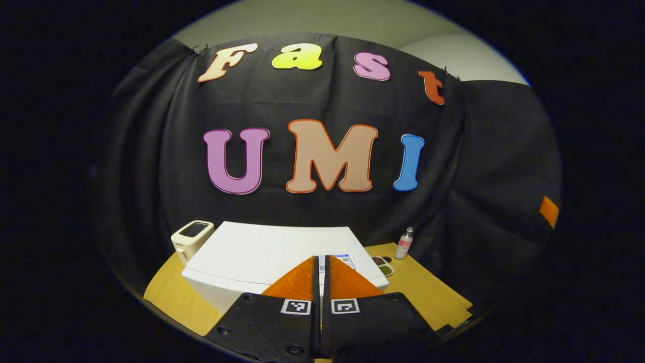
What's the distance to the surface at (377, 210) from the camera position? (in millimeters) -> Roughly 685 millimeters.
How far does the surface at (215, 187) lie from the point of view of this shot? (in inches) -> Roughly 22.0 inches.
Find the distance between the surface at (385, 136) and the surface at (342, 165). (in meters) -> Roughly 0.233 meters.
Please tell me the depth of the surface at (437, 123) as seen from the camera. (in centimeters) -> Roughly 63.8 centimeters.
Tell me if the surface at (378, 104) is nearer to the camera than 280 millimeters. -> No.
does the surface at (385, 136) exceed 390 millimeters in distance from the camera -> Yes.
